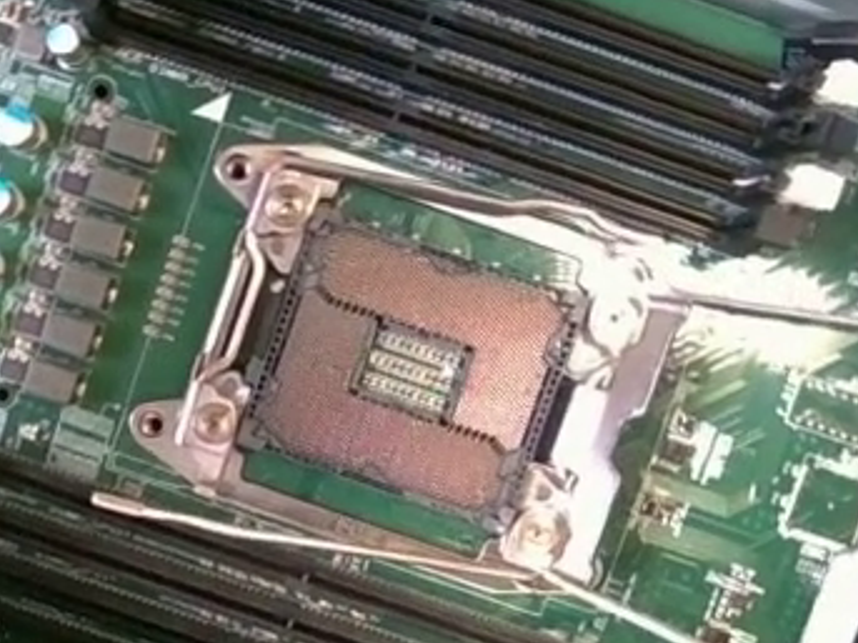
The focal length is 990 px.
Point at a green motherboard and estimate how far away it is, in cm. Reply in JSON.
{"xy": [749, 449], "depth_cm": 20.6}
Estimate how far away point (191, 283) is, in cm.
20.6
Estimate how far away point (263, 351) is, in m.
0.205
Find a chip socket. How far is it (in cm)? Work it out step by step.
Location: (408, 369)
Endpoints: (270, 328), (556, 411)
Size in the image = √((556 − 270)² + (411 − 328)²) = 298 px
Physical size ≈ 6.1 cm
Depth = focal length × physical size ÷ size in the image = 990 × 6.1 ÷ 298 = 20.3 cm
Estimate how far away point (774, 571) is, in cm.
20.6
